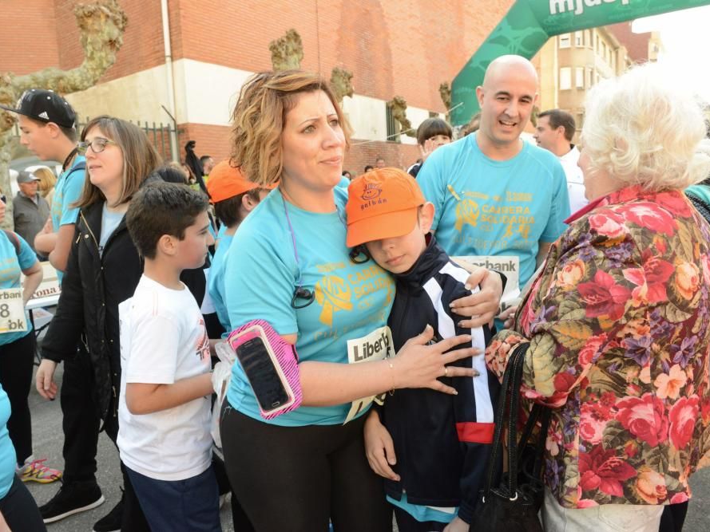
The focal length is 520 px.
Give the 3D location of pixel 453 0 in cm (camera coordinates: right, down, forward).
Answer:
(400, -1084, 2115)

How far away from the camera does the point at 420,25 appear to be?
19465mm

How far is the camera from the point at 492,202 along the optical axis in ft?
7.97

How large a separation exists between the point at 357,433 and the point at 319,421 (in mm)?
201

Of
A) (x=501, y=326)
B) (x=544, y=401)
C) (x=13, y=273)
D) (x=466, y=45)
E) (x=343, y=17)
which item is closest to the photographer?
(x=544, y=401)

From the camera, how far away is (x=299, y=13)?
14.3 metres

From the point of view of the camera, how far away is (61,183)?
284 cm

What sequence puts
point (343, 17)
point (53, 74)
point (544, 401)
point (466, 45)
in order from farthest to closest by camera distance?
point (466, 45)
point (343, 17)
point (53, 74)
point (544, 401)

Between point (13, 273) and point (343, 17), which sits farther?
point (343, 17)

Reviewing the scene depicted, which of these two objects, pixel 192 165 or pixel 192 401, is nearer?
pixel 192 401

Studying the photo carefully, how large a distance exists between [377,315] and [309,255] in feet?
0.99

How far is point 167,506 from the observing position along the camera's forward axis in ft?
6.55

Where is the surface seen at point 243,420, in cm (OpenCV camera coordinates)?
(-35, 49, 163)

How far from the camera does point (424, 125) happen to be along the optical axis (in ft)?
17.2

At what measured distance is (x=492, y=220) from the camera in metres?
2.42

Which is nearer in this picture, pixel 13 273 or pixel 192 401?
pixel 192 401

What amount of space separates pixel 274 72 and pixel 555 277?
3.49ft

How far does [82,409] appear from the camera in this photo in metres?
2.90

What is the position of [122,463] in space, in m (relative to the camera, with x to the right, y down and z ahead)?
(-0.97, 0.82, 2.18)

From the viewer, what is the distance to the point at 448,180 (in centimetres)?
252

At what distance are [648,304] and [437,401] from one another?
658 mm

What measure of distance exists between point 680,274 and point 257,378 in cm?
113

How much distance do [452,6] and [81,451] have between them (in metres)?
22.3
